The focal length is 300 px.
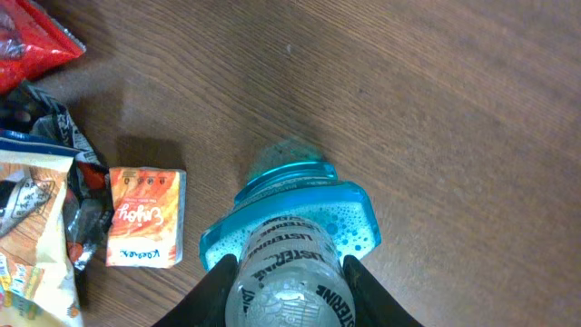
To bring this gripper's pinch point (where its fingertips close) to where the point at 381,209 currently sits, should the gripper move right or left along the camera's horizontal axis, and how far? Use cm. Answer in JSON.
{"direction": "right", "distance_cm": 7.8}

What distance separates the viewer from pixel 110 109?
240 mm

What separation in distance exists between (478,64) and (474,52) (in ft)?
0.036

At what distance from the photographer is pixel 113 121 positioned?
240mm

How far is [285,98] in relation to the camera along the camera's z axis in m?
0.239

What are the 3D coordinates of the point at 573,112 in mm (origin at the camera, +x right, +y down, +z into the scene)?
(234, -41, 240)

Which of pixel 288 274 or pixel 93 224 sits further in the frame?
pixel 93 224

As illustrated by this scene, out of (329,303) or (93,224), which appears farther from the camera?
(93,224)

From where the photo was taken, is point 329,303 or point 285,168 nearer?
point 329,303

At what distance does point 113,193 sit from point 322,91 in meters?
0.178

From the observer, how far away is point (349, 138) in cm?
24.1

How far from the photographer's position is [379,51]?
23.8 cm

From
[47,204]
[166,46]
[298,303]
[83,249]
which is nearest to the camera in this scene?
[298,303]

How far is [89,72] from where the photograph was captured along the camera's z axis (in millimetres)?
239

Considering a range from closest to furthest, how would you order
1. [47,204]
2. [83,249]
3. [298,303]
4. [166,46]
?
[298,303] < [47,204] < [83,249] < [166,46]

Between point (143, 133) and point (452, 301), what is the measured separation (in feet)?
0.961

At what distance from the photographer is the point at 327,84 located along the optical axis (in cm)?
23.9

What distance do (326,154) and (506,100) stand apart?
154 millimetres

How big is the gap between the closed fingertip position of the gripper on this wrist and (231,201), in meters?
0.155

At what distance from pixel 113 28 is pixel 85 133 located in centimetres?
8.9

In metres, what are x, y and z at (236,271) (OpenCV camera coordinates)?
(-0.015, 0.032, 0.086)

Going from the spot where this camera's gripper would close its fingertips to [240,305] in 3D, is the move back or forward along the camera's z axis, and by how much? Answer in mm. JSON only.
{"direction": "back", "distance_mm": 22}

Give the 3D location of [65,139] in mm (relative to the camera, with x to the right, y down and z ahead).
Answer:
(-166, -17, 218)

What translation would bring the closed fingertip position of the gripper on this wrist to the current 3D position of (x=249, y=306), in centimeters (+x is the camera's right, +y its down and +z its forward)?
(-0.9, 0.0, -2.3)

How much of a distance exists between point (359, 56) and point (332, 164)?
0.090 meters

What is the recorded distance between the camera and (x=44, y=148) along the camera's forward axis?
0.594 ft

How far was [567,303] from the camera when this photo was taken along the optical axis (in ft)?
0.807
